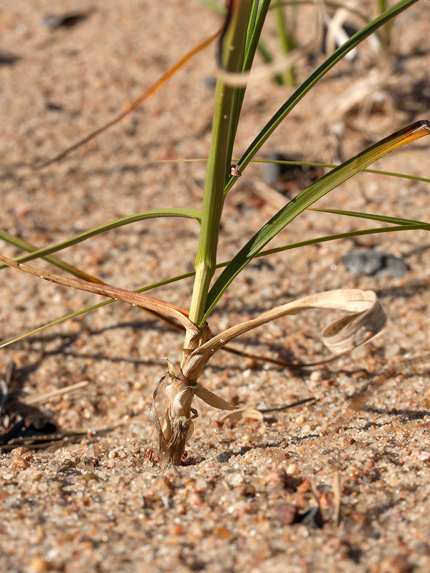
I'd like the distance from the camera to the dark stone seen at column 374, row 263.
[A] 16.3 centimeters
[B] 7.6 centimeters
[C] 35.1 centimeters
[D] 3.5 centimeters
A
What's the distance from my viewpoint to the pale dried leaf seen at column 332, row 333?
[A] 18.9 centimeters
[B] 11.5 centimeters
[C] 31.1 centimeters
B
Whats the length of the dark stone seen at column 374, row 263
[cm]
1.5 centimeters
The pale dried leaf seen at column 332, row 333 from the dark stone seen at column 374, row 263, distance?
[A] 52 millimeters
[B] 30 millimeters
A
